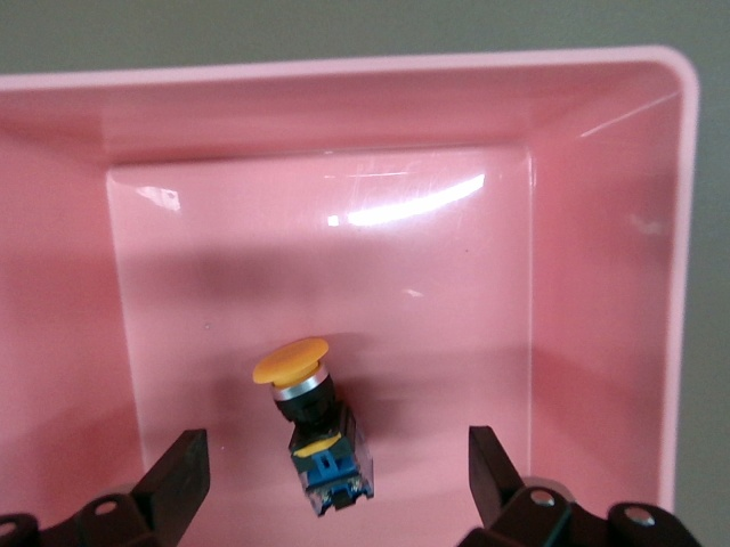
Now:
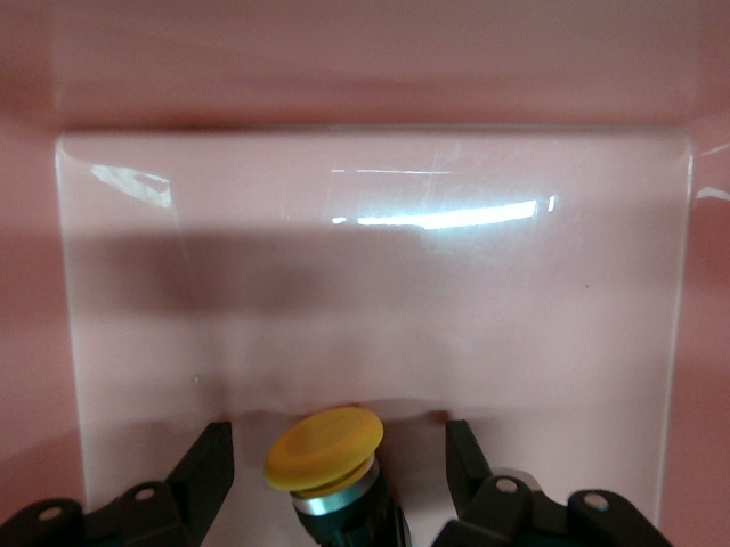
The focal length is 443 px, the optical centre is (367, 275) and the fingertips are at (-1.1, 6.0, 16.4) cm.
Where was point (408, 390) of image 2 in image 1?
[350, 327]
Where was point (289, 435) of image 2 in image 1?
[269, 356]
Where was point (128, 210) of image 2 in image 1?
[156, 217]
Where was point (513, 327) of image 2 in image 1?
[418, 281]
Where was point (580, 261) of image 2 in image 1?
[460, 234]
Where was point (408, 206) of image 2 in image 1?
[342, 203]
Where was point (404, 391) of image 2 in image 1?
[347, 329]
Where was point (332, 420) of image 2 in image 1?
[296, 345]
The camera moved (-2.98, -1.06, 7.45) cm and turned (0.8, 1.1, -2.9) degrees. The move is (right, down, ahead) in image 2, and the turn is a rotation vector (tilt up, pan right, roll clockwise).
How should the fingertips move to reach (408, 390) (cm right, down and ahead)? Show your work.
Same point in image 1: (350, 327)
Lens distortion: small
With the camera's turn undone = (350, 327) rotated by (-0.8, -1.1, 2.9) degrees = (339, 332)
Disparity in x = 339 - 408 = -69 px
Pixels from centre = 339 - 367 = -28 px
Depth = (focal length * move right - pixels from centre * move ahead) / disparity = (443 * (-2.98) - (-28) * 7.45) / (-69) = (-1320.14 - (-208.6)) / (-69) = -1111.54 / (-69) = 16.1 cm
Right of the camera = (x - centre x) * depth / focal length = (408 - 367) * 16.1 / 443 = 1.5 cm
Down from the camera = (y - centre y) * depth / focal length = (390 - 275) * 16.1 / 443 = 4.2 cm
Offset = (right, down, depth) - fingertips = (1.5, 4.2, 16.1) - (-1.1, 6.0, 16.4) = (2.6, -1.8, -0.3) cm
Would the fingertips close on that exact spot? maybe
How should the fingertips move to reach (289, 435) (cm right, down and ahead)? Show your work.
Same point in image 1: (269, 356)
Lens distortion: small
With the camera's turn undone = (269, 356) rotated by (-0.8, -1.1, 2.9) degrees = (256, 357)
Disparity in y = 357 - 435 = -78 px
Pixels from centre = 357 - 275 = 82 px
Depth = (focal length * move down - pixels from centre * move ahead) / disparity = (443 * (-1.06) - 82 * 7.45) / (-78) = (-469.58 - 610.9) / (-78) = -1080.48 / (-78) = 13.9 cm
Right of the camera = (x - centre x) * depth / focal length = (289 - 367) * 13.9 / 443 = -2.4 cm
Down from the camera = (y - centre y) * depth / focal length = (435 - 275) * 13.9 / 443 = 5.0 cm
Offset = (right, down, depth) - fingertips = (-2.4, 5.0, 13.9) - (-1.1, 6.0, 16.4) = (-1.3, -1.0, -2.5) cm
Would the fingertips close on that exact spot? maybe
